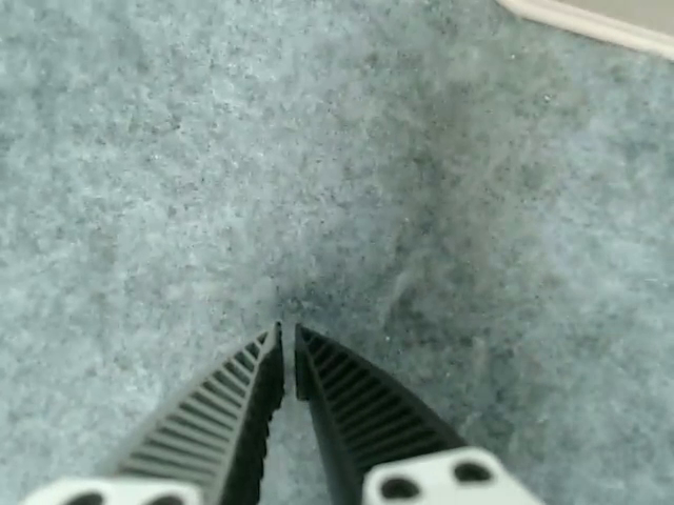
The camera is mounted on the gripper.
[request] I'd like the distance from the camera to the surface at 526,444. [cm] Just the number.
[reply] 15.7
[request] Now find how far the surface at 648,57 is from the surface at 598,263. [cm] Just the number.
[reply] 7.3
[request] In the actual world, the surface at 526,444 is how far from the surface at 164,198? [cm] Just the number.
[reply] 15.2
